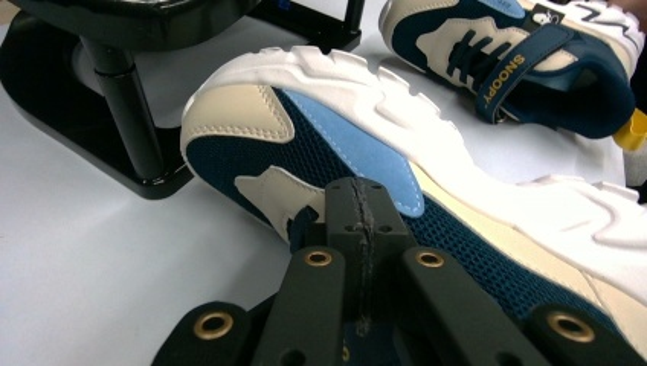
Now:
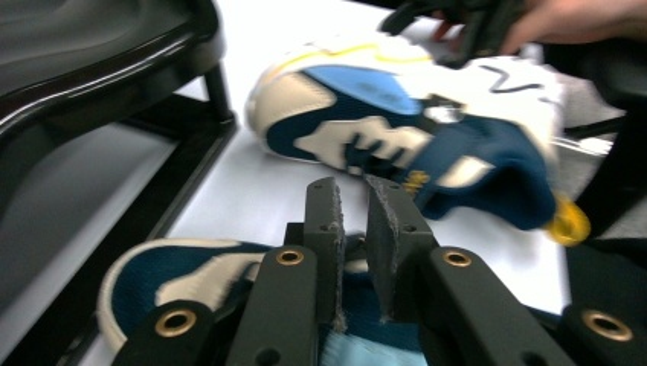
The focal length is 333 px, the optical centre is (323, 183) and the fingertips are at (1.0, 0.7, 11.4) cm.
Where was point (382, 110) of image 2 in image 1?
[496, 12]
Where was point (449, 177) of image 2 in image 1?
[542, 63]
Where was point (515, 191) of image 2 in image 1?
[591, 99]
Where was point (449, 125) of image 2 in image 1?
[551, 25]
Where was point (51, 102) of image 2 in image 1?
out of view
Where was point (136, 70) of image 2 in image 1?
out of view
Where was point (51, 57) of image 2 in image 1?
out of view
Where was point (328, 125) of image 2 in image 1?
[450, 23]
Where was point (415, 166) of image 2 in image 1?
[518, 53]
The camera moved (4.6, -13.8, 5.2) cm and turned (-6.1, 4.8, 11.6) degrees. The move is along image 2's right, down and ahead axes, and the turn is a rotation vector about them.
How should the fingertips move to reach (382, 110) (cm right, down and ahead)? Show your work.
In image 1: (496, 12)
Lens distortion: small
Corrected for the turn = (496, 12) rotated by (6.1, -4.8, -11.6) degrees = (430, -59)
Disparity in y = -59 - 110 = -169 px
Pixels from centre = -59 - 183 = -242 px
Depth = (focal length * move down - pixels from centre * move ahead) / disparity = (333 * (-13.8) - (-242) * 5.2) / (-169) = (-4595.4 - (-1258.4)) / (-169) = -3337 / (-169) = 19.7 cm
Right of the camera = (x - centre x) * depth / focal length = (382 - 323) * 19.7 / 333 = 3.5 cm
Down from the camera = (y - centre y) * depth / focal length = (110 - 183) * 19.7 / 333 = -4.3 cm
From the fingertips = (right, down, depth) - fingertips = (3.5, -4.3, 19.7) - (1.0, 0.7, 11.4) = (2.5, -5.0, 8.3) cm
Is that point where the fingertips would close? no
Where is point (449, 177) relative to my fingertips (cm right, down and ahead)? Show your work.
In image 1: (542, 63)
Lens distortion: small
Corrected for the turn = (542, 63) rotated by (6.1, -4.8, -11.6) degrees = (482, -12)
Disparity in y = -12 - 177 = -189 px
Pixels from centre = -12 - 183 = -195 px
Depth = (focal length * move down - pixels from centre * move ahead) / disparity = (333 * (-13.8) - (-195) * 5.2) / (-189) = (-4595.4 - (-1014)) / (-189) = -3581.4 / (-189) = 18.9 cm
Right of the camera = (x - centre x) * depth / focal length = (449 - 323) * 18.9 / 333 = 7.2 cm
Down from the camera = (y - centre y) * depth / focal length = (177 - 183) * 18.9 / 333 = -0.3 cm
From the fingertips = (right, down, depth) - fingertips = (7.2, -0.3, 18.9) - (1.0, 0.7, 11.4) = (6.2, -1.0, 7.5) cm
Is that point where the fingertips would close? no
